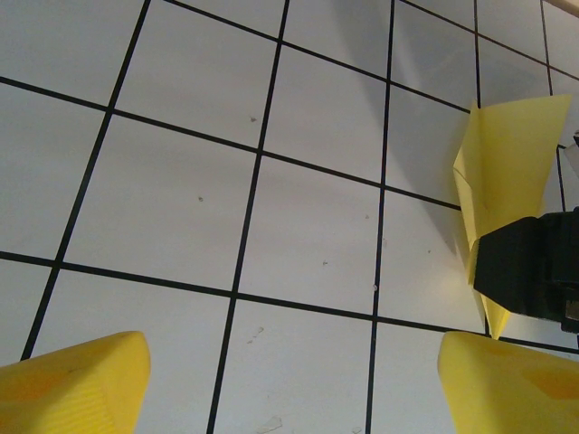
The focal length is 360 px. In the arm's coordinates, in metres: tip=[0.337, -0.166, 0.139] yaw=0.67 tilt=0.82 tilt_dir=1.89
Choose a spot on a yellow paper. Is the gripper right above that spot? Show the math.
Yellow paper: at (507, 151)
Going straight down, the gripper lands at: (214, 337)
Offset right in the picture ≈ 0.237 m
Offset up in the picture ≈ 0.152 m
Picture right, in the arm's axes = (cos(yaw), sin(yaw)) = (cos(0.67), sin(0.67)) = (0.784, 0.621)
Picture up, in the arm's axes = (-sin(yaw), cos(yaw)) = (-0.621, 0.784)
Move = offset right × picture right + offset up × picture up = 0.237 × (0.784, 0.621) + 0.152 × (-0.621, 0.784) = (0.091, 0.266) m
Target = tip + move = (0.337, -0.166) + (0.091, 0.266) = (0.428, 0.100) m
Distance to move = √(0.091² + 0.266²) = 0.281 m
Lined up (within 0.02 m)? 0.281 ≥ 0.02, so no
